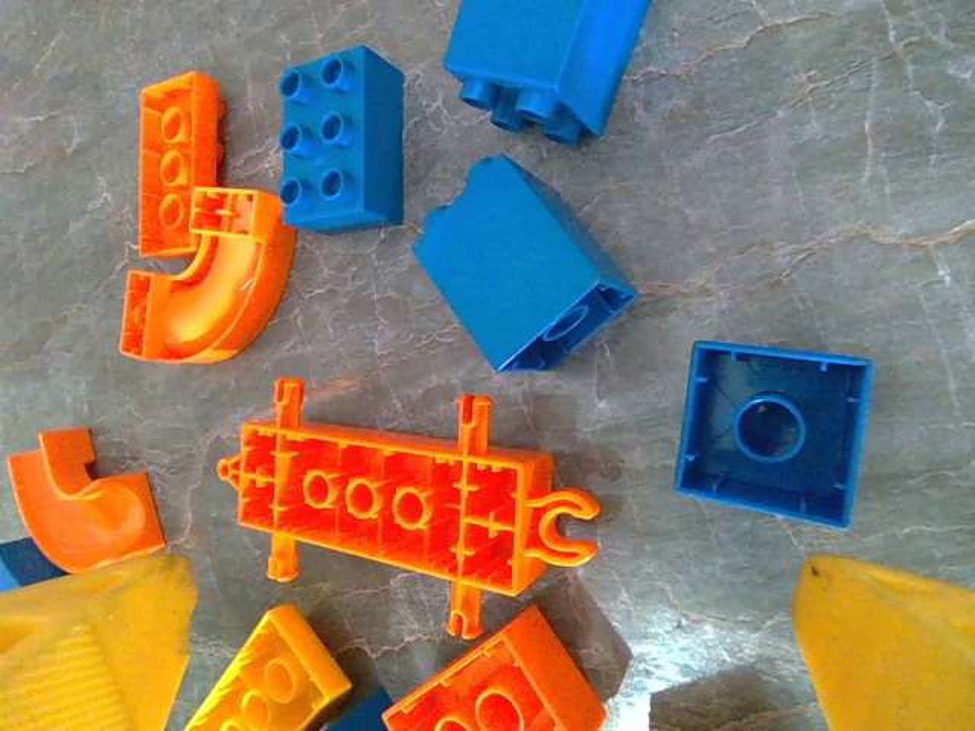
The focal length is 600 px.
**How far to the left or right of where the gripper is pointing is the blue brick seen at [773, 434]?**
right 2.2 inches

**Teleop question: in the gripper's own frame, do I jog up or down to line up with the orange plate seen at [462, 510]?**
down

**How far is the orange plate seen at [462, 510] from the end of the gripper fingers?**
roughly 2.1 inches

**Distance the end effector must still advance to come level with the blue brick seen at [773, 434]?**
roughly 1.3 inches

